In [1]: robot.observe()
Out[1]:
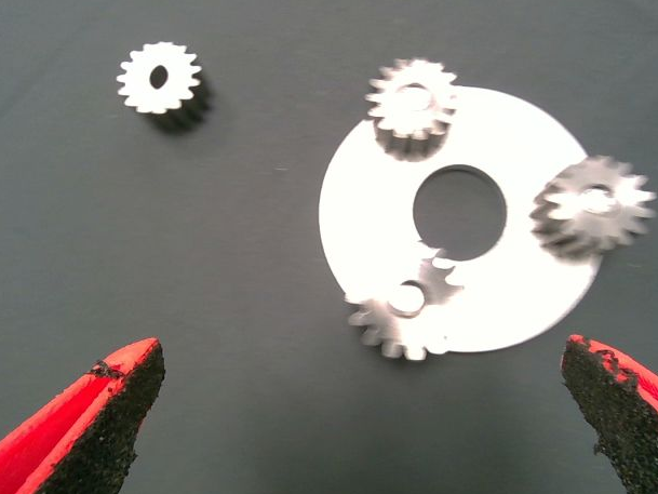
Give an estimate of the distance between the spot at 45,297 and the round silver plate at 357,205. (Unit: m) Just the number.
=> 0.176
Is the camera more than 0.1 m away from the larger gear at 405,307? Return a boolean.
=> True
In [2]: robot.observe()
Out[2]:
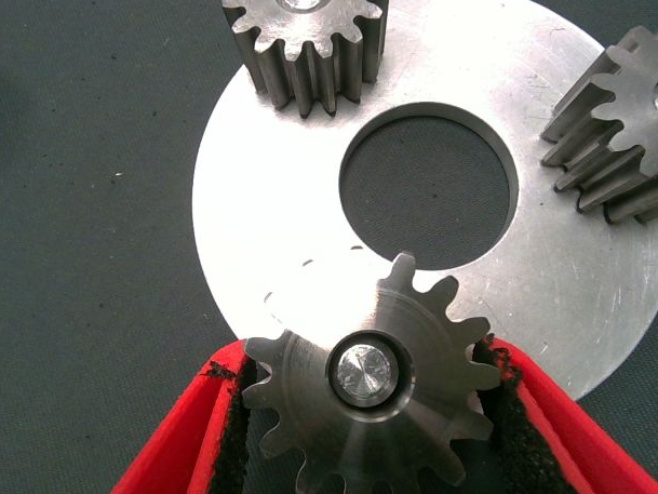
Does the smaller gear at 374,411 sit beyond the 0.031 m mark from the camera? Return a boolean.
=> True
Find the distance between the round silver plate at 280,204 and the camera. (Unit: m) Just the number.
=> 0.120
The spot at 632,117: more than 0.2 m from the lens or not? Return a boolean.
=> False
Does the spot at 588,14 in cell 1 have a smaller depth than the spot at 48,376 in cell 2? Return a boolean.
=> False
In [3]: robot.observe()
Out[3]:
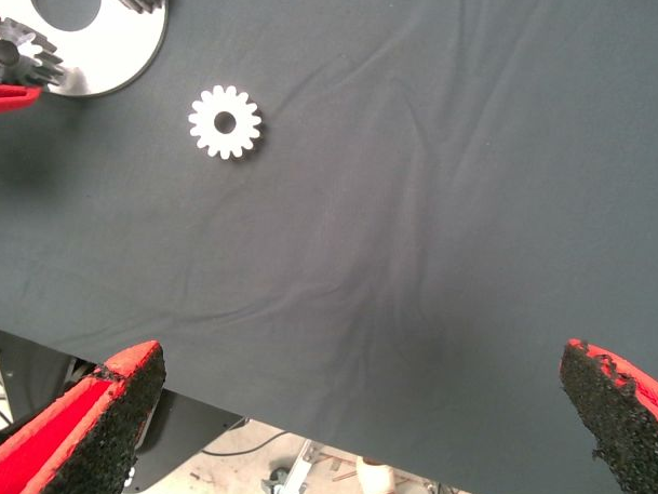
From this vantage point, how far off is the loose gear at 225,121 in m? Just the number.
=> 0.317
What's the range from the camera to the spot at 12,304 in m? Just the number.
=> 0.346
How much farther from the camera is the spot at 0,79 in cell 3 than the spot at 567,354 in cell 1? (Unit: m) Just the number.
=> 0.163
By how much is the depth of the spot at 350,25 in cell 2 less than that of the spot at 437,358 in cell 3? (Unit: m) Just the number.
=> 0.285
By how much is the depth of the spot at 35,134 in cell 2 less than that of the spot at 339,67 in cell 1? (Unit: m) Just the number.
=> 0.097
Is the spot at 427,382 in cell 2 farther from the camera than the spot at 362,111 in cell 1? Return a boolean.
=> False
